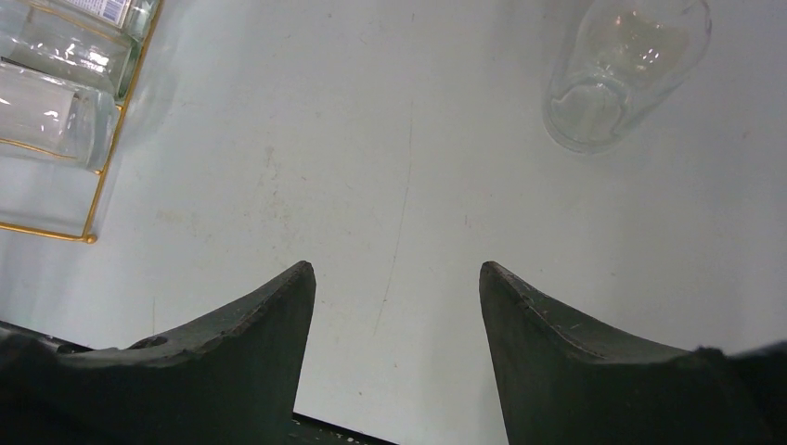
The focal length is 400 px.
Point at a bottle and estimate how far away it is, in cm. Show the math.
Pixel: (643, 37)
Edge pixels: (575, 39), (668, 93)
Size in the image = √((668 - 575)² + (93 - 39)²) = 108 px
Actual size ≈ 8.2 cm
Depth = focal length · actual size / size in the image = 400 · 8.2 / 108 = 30.4 cm
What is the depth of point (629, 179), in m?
0.41
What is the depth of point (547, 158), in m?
0.42
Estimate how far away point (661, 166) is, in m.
0.41
